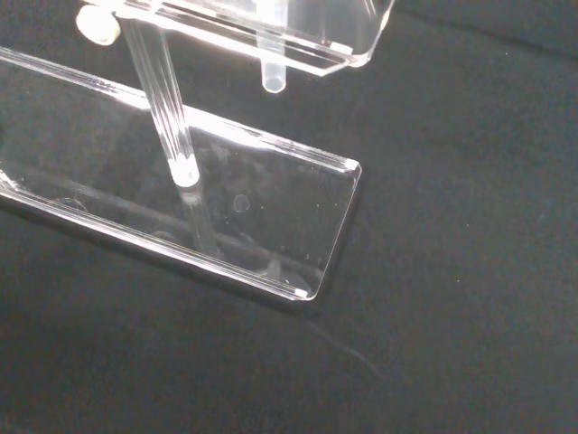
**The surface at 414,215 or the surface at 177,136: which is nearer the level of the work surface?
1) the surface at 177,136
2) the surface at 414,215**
2) the surface at 414,215

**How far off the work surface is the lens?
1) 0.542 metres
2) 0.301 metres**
2) 0.301 metres

